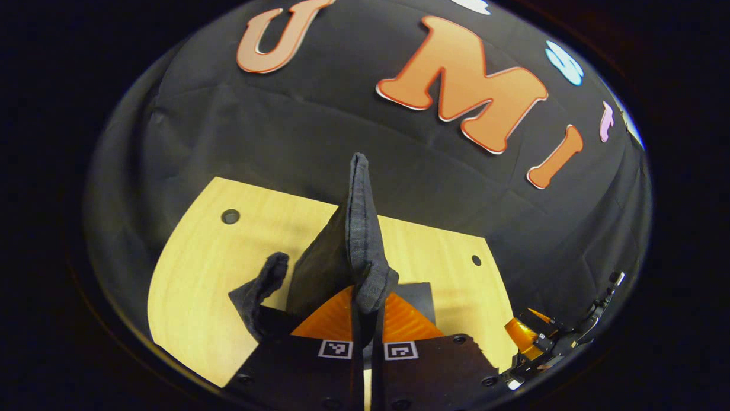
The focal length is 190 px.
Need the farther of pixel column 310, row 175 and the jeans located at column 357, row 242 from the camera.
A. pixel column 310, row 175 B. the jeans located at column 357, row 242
A.

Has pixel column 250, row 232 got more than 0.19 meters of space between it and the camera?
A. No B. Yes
B.

